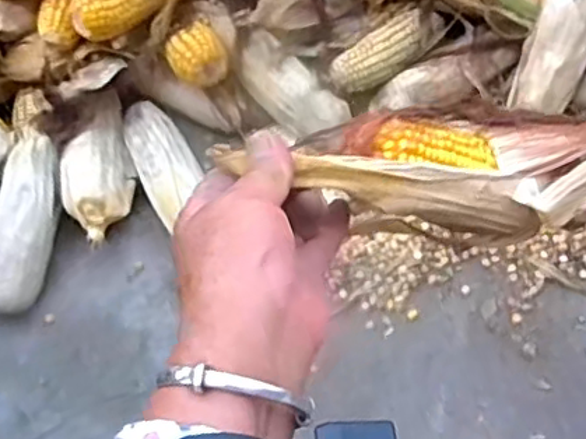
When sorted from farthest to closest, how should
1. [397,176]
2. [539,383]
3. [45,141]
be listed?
1. [45,141]
2. [539,383]
3. [397,176]

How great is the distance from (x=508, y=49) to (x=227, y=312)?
0.60m

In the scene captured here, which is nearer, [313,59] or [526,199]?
[526,199]

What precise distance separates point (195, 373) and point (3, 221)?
54.8 centimetres

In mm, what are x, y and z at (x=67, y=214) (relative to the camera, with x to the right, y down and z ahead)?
(-220, -5, 796)

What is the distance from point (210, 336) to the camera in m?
0.29

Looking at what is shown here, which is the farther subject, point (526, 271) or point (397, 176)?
point (526, 271)

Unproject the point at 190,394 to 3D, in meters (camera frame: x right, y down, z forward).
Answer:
(-0.036, 0.062, 0.281)

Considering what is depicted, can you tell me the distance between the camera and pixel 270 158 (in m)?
0.36

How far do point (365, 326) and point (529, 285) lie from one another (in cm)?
17.2

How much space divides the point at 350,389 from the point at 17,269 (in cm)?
33.3

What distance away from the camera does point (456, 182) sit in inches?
15.54

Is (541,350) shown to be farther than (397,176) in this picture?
Yes

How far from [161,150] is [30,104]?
152mm

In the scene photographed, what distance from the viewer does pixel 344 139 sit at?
39.7 cm

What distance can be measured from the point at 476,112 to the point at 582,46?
14.67 inches

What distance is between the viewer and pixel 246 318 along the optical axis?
0.972 feet

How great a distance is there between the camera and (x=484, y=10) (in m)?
0.77

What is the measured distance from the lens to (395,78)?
810 mm

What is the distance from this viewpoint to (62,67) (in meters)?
0.82

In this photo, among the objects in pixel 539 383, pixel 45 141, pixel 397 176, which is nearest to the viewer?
pixel 397 176

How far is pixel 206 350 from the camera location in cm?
29.0

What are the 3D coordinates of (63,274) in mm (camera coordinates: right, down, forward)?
(-225, 55, 799)
